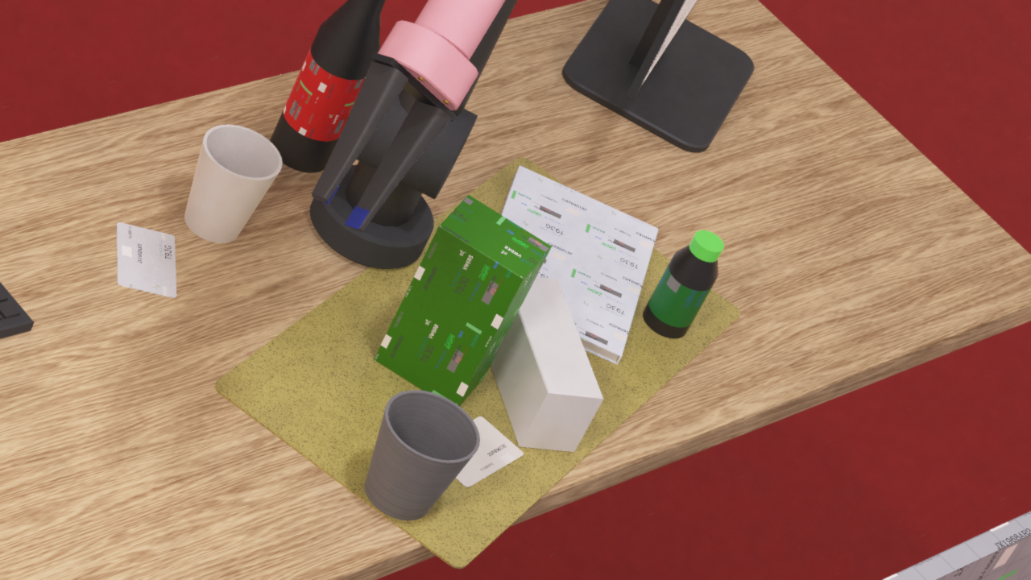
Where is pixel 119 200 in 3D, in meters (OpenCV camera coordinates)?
(-0.356, -0.080, 3.106)

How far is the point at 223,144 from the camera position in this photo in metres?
3.112

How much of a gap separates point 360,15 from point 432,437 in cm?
43.3

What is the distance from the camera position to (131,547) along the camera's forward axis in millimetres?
2780

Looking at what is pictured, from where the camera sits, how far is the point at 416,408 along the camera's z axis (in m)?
2.935

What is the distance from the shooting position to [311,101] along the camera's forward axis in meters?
3.197

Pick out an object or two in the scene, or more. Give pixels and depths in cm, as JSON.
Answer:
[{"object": "cup", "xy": [229, 181], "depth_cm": 305.9}, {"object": "bottle", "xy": [684, 286], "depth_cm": 322.8}]

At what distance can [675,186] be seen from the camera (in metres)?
3.466

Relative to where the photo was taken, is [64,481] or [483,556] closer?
[64,481]

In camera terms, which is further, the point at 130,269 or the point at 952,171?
the point at 952,171

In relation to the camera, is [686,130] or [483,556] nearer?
[686,130]

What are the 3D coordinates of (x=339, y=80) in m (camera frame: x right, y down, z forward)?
(-0.162, -0.193, 3.177)

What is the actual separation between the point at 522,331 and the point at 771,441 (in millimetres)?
1358

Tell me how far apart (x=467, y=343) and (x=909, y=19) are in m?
2.438

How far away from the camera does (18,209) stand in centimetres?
304.2

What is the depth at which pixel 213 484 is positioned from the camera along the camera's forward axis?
2.873 meters

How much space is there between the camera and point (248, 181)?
305.8cm

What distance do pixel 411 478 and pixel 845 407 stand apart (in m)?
1.699
